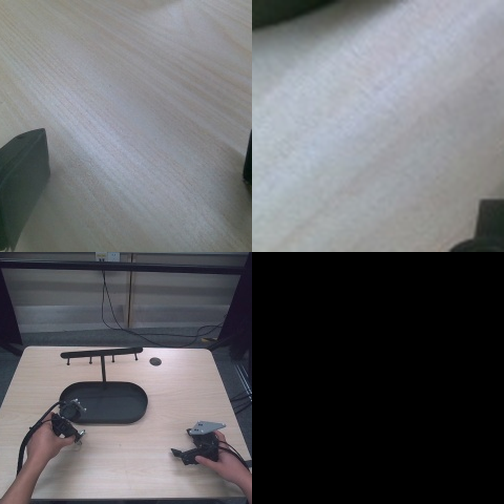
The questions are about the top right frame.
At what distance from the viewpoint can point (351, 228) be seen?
5.15 inches

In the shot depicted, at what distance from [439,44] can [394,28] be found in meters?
0.011

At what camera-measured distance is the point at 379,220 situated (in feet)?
0.425

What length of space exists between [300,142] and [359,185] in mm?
16

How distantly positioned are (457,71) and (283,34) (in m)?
0.039

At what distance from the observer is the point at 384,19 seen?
0.420ft

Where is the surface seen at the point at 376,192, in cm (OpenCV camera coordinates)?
(0.0, 1.5, 12.9)

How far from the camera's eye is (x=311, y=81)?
13.1 cm

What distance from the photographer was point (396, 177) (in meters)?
0.129

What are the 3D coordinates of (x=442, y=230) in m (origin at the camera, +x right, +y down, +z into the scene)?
(0.015, 0.024, 0.127)

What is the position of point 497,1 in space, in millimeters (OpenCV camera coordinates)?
(27, -29, 123)

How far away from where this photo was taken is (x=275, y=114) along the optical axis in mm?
133

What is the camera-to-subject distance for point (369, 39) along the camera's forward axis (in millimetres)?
129

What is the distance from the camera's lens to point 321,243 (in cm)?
13.2

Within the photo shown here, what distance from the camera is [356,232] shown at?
13.1 cm
